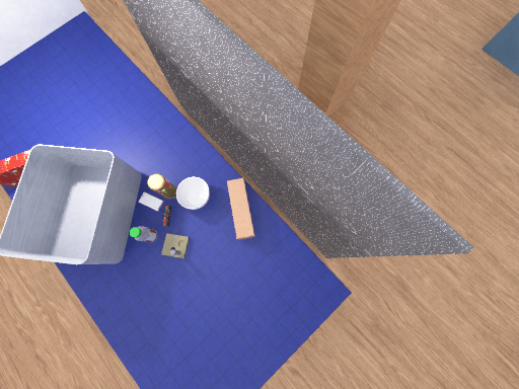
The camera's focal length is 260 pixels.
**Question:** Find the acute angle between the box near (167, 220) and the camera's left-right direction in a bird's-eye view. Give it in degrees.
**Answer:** Approx. 88°

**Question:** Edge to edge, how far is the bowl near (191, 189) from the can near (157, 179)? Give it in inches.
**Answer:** Approx. 0.6 inches

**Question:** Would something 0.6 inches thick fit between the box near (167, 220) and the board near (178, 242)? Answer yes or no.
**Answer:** Yes

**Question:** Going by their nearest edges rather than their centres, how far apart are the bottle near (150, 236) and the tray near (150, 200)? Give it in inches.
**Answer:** Approx. 2.5 inches

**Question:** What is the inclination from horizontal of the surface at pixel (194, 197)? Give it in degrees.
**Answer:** Approx. 1°

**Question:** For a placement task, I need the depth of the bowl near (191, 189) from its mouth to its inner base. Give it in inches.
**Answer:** Approx. 2.1 inches

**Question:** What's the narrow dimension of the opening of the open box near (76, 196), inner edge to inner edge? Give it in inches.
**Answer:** Approx. 10.2 inches

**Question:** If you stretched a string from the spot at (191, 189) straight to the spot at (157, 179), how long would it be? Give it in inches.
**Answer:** Approx. 5.8 inches

